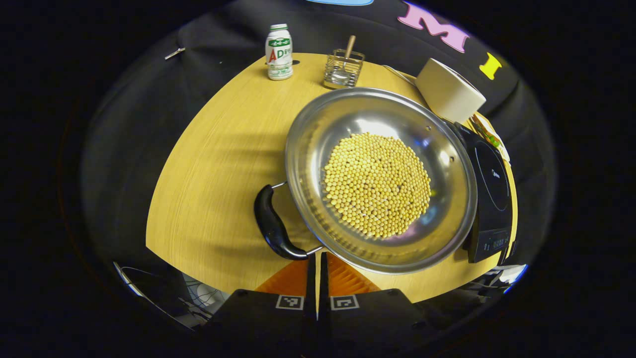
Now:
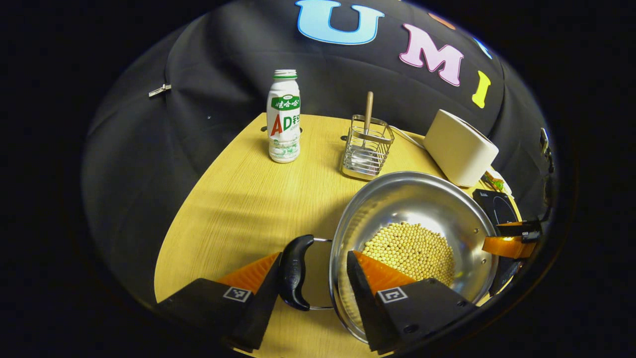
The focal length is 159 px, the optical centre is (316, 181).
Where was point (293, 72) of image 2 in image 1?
[284, 25]
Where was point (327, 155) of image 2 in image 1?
[315, 76]
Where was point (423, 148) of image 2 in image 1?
[413, 85]
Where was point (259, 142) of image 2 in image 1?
[261, 71]
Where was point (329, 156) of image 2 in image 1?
[316, 76]
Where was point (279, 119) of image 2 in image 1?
[274, 52]
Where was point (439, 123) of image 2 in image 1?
[428, 67]
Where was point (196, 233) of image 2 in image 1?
[208, 124]
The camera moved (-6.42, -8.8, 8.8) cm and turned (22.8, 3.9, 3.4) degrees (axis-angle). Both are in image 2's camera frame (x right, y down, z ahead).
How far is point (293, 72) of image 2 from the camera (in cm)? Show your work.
Same point in image 1: (284, 25)
Lens distortion: too large to triangulate
Depth by eye ≈ 18.2 cm
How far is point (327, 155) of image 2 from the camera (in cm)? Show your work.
Same point in image 1: (315, 76)
Lens distortion: too large to triangulate
Depth by eye ≈ 31.3 cm
